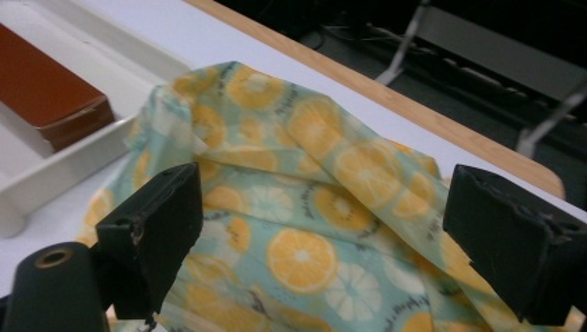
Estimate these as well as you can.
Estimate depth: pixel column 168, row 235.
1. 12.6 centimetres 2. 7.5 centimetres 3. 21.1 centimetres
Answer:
2. 7.5 centimetres
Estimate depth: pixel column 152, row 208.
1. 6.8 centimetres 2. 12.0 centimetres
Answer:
1. 6.8 centimetres
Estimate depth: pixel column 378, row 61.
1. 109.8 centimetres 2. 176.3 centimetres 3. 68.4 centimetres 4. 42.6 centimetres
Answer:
2. 176.3 centimetres
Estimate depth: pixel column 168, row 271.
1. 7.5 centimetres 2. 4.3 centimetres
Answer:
1. 7.5 centimetres
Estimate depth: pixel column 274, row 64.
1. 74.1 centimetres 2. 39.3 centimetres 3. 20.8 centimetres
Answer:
2. 39.3 centimetres
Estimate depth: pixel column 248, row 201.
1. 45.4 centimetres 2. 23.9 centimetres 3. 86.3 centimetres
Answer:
2. 23.9 centimetres
